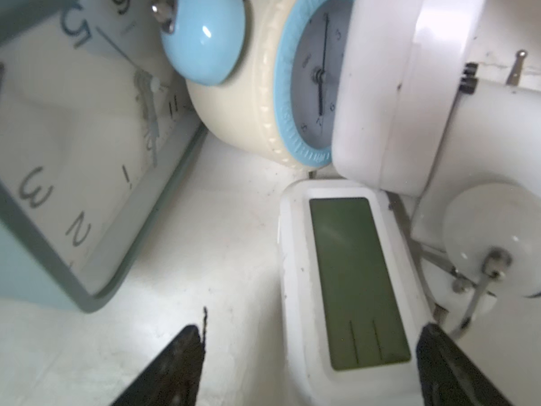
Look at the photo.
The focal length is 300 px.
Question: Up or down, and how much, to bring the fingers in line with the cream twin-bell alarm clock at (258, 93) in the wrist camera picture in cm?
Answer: 6.3 up

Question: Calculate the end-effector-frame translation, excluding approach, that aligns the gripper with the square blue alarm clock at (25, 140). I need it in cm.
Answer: 7.1 to the left, 6.1 up

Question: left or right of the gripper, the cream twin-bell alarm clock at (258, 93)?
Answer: left

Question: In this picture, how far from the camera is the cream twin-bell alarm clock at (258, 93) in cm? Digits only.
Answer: 11.0

